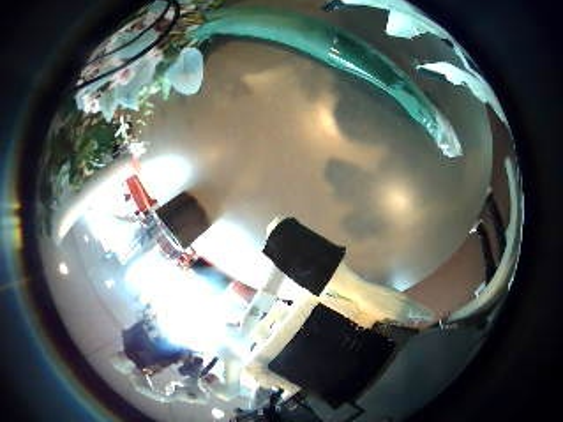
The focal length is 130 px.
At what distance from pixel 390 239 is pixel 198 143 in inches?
12.11

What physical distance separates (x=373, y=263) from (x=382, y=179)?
0.429ft

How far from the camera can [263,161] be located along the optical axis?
0.495 feet

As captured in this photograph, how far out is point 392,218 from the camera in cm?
12.2

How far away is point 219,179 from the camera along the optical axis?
0.199m

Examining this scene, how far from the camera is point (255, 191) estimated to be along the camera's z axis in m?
0.183

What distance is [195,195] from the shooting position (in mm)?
260

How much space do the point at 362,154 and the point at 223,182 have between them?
0.636 ft

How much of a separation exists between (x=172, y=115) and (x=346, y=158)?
0.297 metres

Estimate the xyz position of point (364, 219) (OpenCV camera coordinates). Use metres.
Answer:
(0.096, 0.011, 0.139)

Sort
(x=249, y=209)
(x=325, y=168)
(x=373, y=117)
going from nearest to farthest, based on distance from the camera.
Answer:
(x=373, y=117) → (x=325, y=168) → (x=249, y=209)

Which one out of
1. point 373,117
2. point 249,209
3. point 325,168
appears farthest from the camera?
point 249,209

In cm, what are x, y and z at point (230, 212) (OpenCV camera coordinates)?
(-9.5, 0.4, 23.7)

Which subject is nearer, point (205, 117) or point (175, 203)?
point (205, 117)

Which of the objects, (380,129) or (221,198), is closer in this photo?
(380,129)

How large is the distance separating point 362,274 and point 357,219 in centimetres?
11.4

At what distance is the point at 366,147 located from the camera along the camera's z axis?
0.325 ft

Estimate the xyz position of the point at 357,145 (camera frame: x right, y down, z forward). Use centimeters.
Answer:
(6.9, -5.8, 10.2)

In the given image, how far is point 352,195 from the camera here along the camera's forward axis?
13.1cm

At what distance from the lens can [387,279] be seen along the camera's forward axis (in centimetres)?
17.2

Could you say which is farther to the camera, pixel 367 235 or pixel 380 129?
pixel 367 235

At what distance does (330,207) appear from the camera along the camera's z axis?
5.88 inches

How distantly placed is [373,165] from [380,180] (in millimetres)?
18
